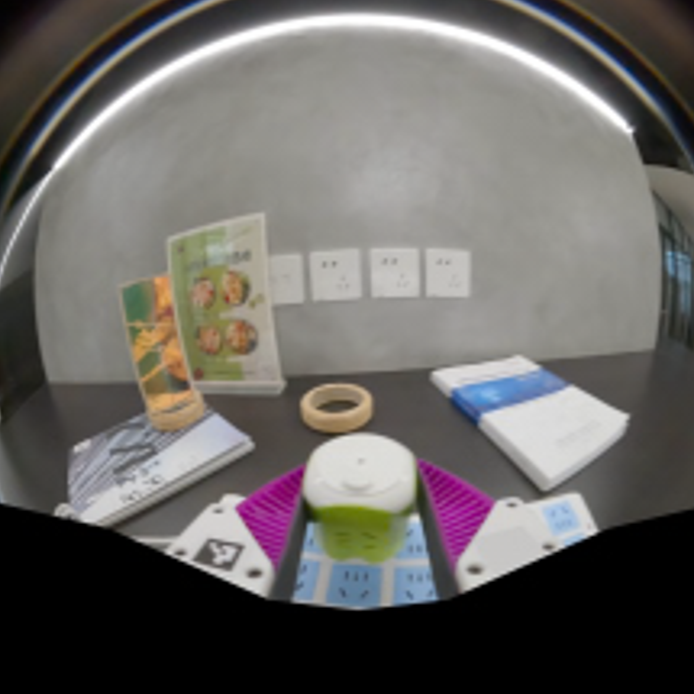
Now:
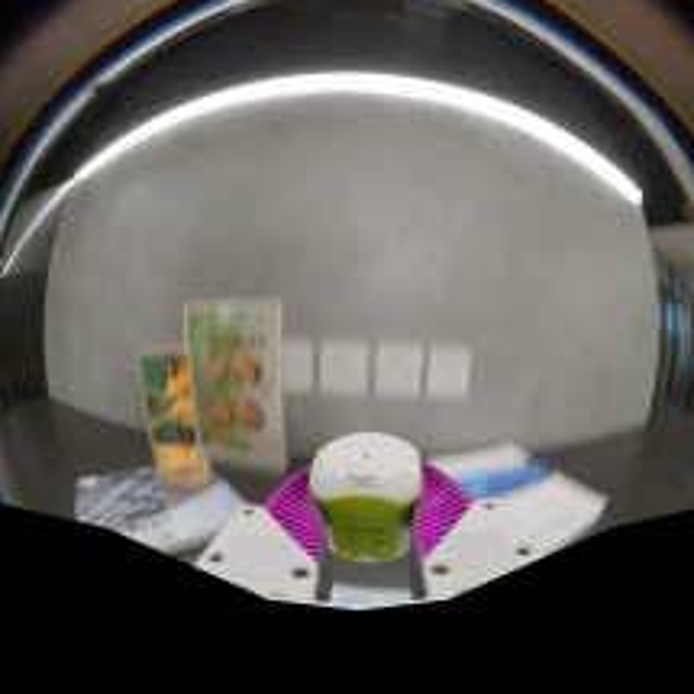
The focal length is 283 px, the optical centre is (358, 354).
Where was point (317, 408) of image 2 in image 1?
[312, 321]
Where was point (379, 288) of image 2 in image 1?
[366, 190]
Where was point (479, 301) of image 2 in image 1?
[474, 201]
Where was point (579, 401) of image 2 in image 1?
[586, 314]
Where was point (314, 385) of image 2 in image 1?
[306, 294]
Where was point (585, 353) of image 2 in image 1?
[589, 264]
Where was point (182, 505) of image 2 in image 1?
[173, 445]
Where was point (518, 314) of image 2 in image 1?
[516, 216]
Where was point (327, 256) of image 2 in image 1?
[309, 165]
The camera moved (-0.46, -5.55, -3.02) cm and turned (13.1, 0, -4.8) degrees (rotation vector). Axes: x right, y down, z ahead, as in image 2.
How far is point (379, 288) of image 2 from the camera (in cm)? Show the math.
Match in image 1: (366, 190)
Lens distortion: too large to triangulate
Depth: about 52.0 cm
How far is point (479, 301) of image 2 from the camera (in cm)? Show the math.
Match in image 1: (474, 201)
Lens distortion: too large to triangulate
Depth: about 52.7 cm
